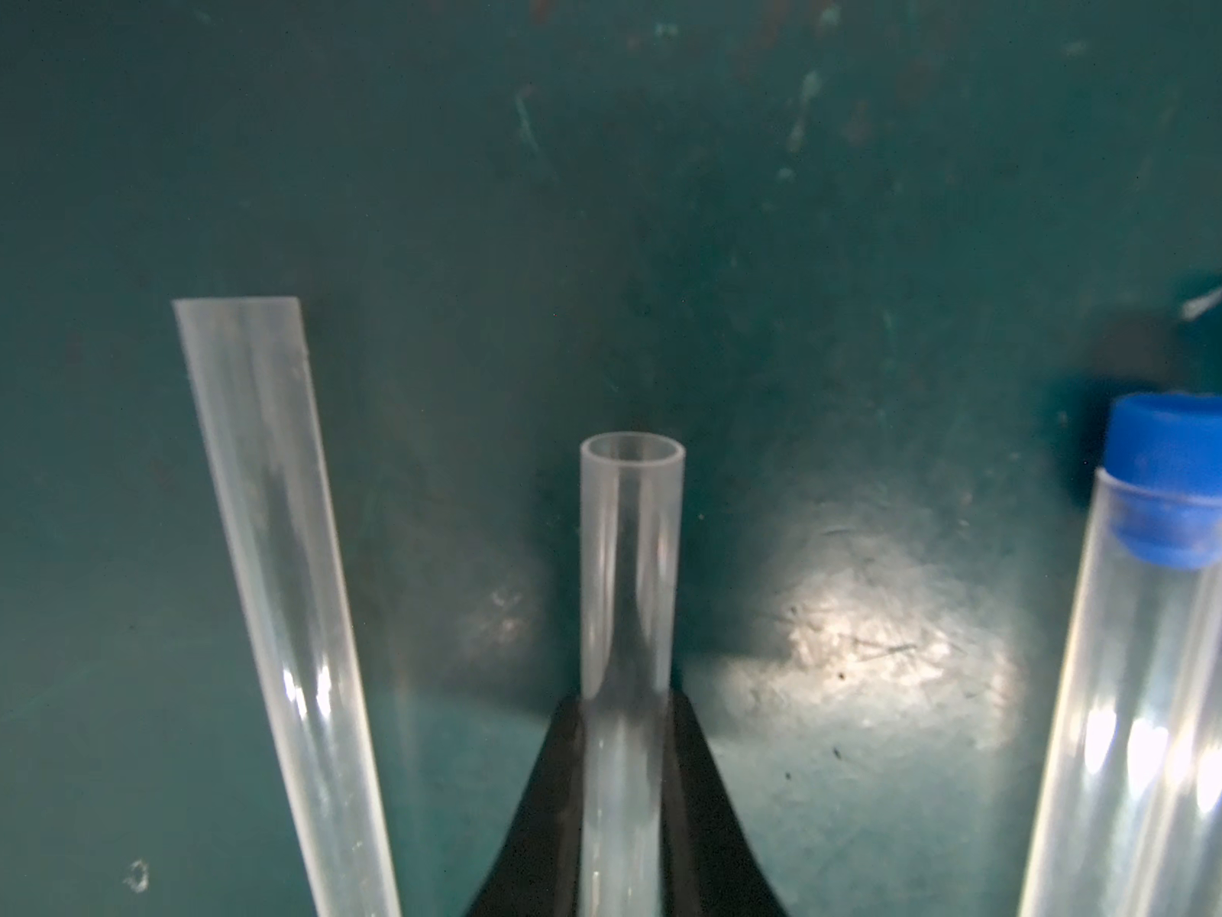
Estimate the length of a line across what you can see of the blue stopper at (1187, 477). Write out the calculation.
Real size ~ 2.2 cm
Opposite edges: (1175, 568), (1199, 396)
Apparent size = sqrt((1199 - 1175)**2 + (568 - 396)**2) = 174 px
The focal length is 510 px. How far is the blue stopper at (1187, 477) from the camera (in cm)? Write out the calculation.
Distance = focal length * real size / apparent size = 510 * 2.2 / 174 = 6.4 cm
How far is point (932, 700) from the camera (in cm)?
8.7
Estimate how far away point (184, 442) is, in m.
0.087
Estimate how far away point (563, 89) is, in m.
0.069
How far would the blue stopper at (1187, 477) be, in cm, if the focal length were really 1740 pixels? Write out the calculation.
Distance = focal length * real size / apparent size = 1740 * 2.2 / 174 = 22.0 cm
